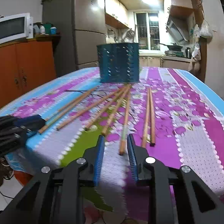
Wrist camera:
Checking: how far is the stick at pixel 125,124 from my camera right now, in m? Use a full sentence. The camera sees the stick at pixel 125,124 at a depth of 0.183 m.
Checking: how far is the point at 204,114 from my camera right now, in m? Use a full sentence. The camera sees the point at 204,114 at a depth of 0.181 m.
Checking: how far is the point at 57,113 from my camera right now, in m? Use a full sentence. The camera sees the point at 57,113 at a depth of 0.234 m.
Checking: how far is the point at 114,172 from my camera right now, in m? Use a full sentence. The camera sees the point at 114,172 at a depth of 0.110 m.
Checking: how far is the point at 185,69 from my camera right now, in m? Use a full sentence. The camera sees the point at 185,69 at a depth of 1.403 m.
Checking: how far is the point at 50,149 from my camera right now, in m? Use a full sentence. The camera sees the point at 50,149 at a depth of 0.143 m.
